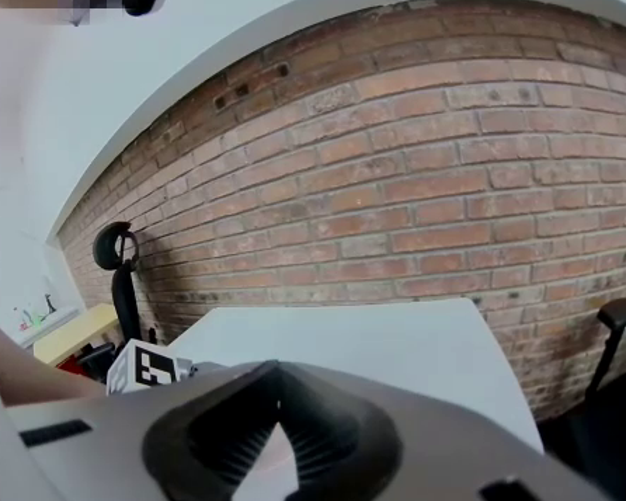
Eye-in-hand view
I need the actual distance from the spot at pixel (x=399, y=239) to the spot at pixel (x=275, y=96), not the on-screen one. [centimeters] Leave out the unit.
44.3
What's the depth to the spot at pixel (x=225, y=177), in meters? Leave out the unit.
0.541
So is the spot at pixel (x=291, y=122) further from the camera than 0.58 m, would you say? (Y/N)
N.
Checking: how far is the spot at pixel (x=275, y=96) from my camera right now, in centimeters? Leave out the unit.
44.0
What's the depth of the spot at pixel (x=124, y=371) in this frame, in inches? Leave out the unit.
5.6
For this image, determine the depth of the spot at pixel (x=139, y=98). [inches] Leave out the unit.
15.0
